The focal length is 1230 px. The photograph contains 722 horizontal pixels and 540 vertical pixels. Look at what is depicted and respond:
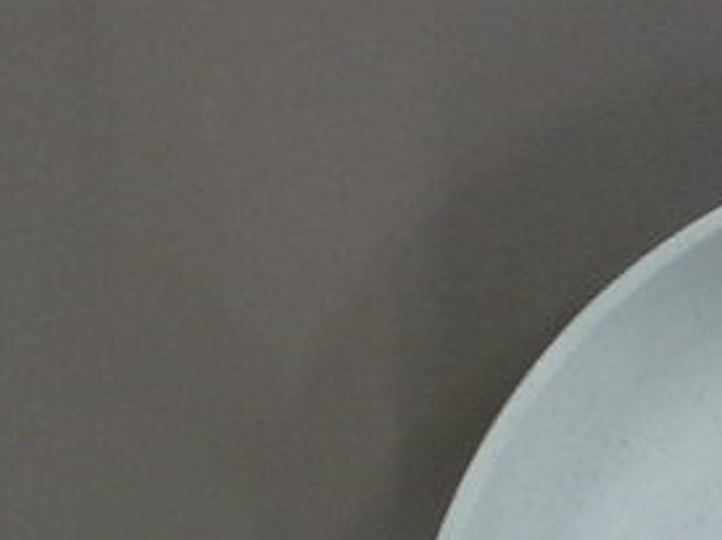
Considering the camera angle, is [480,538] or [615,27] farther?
[615,27]

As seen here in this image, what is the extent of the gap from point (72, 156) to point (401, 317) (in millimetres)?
65

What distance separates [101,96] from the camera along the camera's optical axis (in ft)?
0.699

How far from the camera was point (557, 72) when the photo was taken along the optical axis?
8.72 inches

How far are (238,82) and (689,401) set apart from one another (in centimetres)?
9.6

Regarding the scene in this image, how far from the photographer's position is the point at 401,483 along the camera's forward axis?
0.724 ft

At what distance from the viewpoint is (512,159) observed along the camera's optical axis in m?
0.221

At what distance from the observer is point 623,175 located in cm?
22.3

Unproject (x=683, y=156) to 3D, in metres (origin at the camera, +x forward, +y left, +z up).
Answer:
(0.224, -0.058, 0.021)

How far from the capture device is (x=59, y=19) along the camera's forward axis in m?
0.212

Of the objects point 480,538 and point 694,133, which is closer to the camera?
point 480,538

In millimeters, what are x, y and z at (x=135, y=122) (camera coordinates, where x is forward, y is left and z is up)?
(214, 40, 26)

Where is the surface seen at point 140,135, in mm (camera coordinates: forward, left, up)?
(214, 39, 24)

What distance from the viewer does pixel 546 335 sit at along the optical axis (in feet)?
0.731

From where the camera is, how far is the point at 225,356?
217 mm

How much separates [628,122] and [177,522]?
0.108m

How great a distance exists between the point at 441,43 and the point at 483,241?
36 mm

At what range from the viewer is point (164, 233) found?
0.215m
